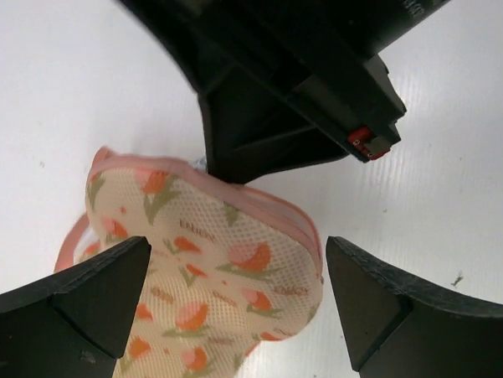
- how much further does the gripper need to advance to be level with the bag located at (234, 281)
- 10 mm.
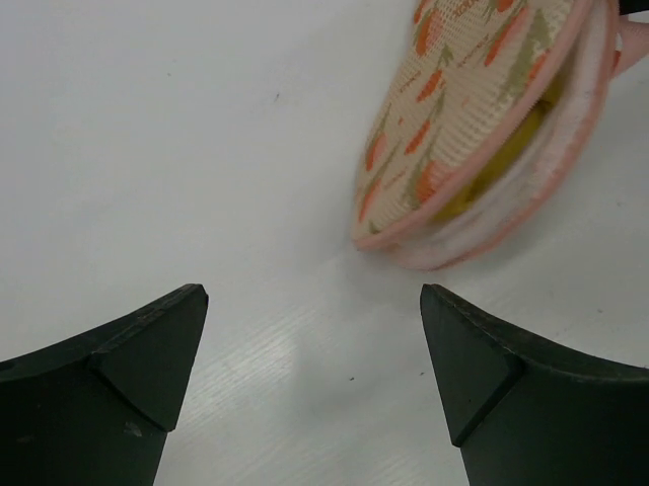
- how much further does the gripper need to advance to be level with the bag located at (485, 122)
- 70 mm.
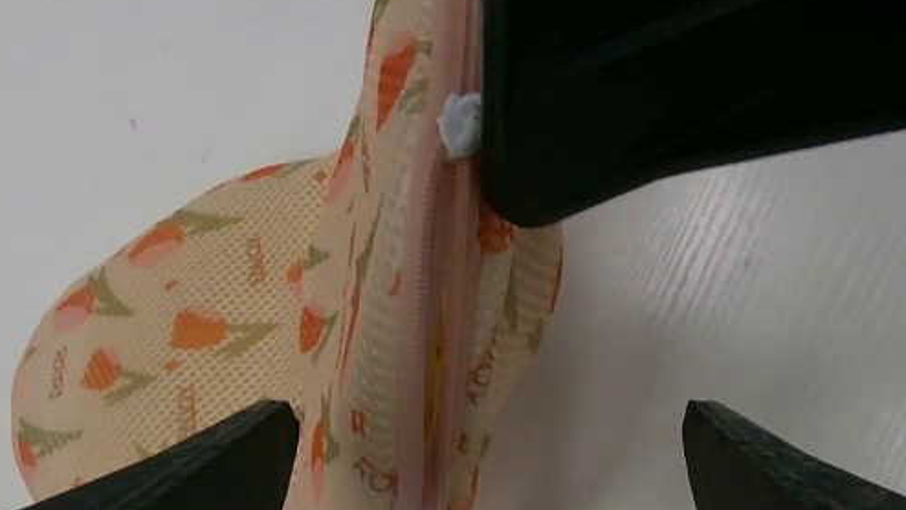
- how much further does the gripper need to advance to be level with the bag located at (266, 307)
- 99 mm.
